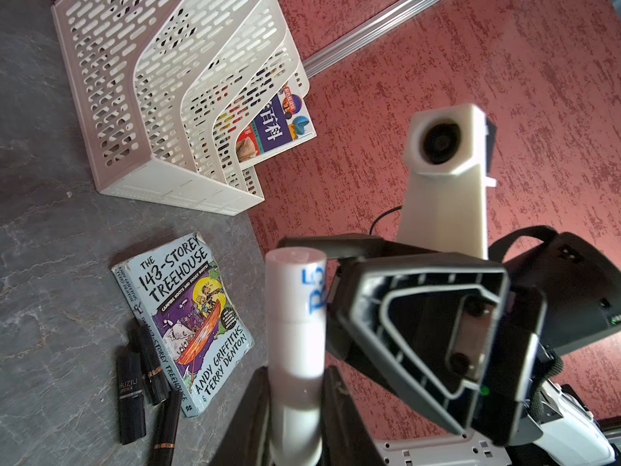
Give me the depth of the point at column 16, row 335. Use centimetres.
19.5 cm
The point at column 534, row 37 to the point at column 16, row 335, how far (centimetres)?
100.6 cm
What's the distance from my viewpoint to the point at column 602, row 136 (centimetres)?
61.1 cm
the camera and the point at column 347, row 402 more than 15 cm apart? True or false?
false
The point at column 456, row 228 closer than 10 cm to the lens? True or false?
false
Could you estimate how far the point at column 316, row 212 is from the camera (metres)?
0.740 m
